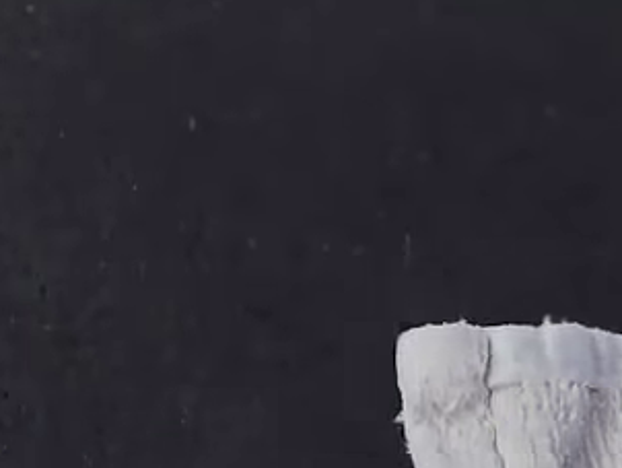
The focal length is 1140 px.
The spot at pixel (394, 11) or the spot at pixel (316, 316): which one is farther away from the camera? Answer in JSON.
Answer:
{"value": "spot at pixel (394, 11)"}
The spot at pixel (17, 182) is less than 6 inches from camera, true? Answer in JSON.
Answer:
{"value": false}
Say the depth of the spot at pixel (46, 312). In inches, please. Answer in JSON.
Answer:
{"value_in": 8.0}
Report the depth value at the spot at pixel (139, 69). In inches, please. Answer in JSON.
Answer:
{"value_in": 8.9}
